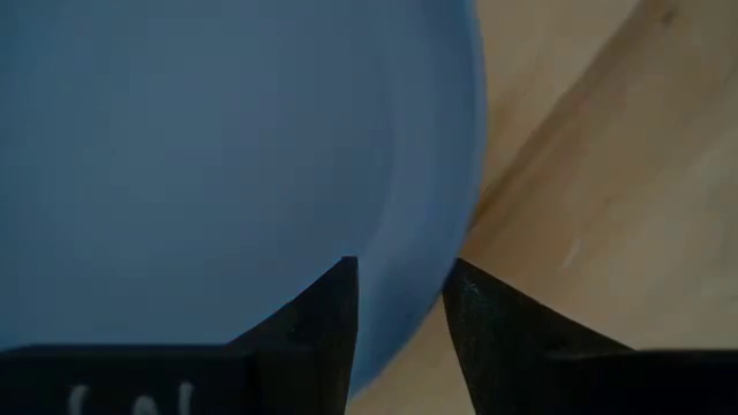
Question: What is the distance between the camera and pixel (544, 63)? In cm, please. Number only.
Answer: 12.3

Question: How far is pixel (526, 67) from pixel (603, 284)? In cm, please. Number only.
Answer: 8.0

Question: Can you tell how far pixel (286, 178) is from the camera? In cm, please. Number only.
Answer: 12.3

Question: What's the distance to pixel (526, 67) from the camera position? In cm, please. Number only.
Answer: 12.4

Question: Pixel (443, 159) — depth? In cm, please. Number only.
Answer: 10.9

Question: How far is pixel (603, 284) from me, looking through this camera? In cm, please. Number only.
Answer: 13.1

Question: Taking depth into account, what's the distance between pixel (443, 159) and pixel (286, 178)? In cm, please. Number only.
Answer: 5.1

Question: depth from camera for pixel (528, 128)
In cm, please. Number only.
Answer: 12.6

